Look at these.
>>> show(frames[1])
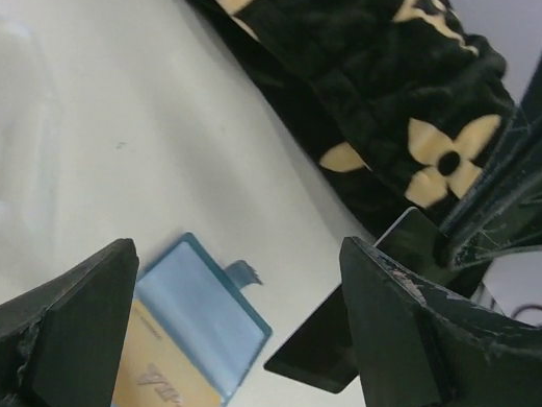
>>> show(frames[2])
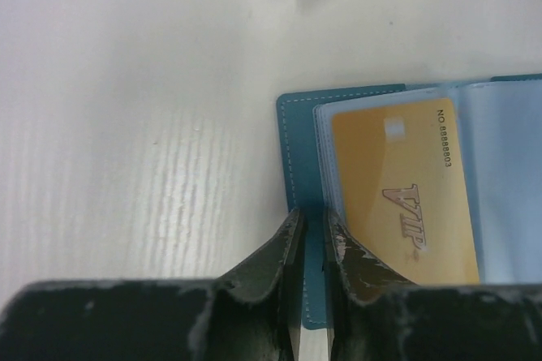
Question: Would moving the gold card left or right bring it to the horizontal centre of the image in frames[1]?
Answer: right

